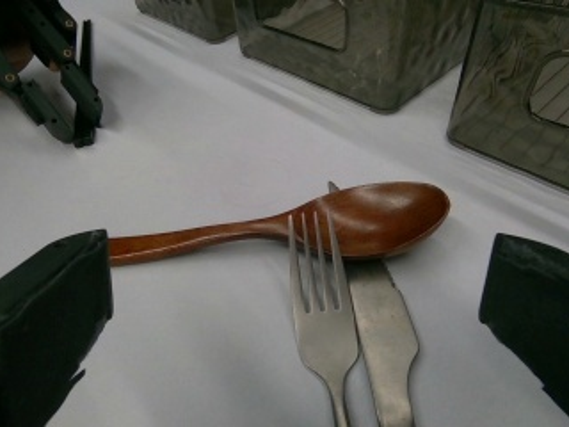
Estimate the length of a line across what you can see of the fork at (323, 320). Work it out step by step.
Physical size: about 2.3 cm
Endpoints: (296, 324), (352, 316)
Size in the image = sqrt((352 - 296)^2 + (324 - 316)^2) = 57 px
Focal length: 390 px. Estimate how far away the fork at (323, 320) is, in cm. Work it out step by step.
Distance from the camera = focal length * physical size / size in the image = 390 * 2.3 / 57 = 15.7 cm
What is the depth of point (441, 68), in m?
0.249
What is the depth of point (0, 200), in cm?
23.8
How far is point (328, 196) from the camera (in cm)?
17.6
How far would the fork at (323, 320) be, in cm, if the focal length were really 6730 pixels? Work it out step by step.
Distance from the camera = focal length * physical size / size in the image = 6730 * 2.3 / 57 = 271.6 cm
